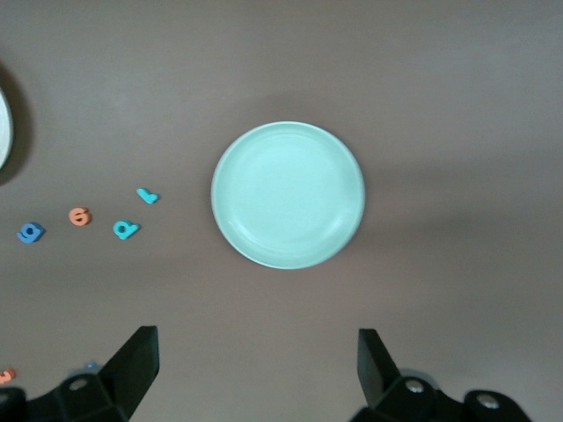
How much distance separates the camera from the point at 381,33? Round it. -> Roughly 42 cm from the viewpoint.
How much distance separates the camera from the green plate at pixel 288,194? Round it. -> Roughly 47 cm from the viewpoint.
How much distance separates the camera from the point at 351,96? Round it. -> Roughly 44 cm from the viewpoint.
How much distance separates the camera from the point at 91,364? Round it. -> Roughly 55 cm from the viewpoint.
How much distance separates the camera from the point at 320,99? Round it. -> Roughly 44 cm from the viewpoint.
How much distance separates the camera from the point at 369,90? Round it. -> Roughly 44 cm from the viewpoint.
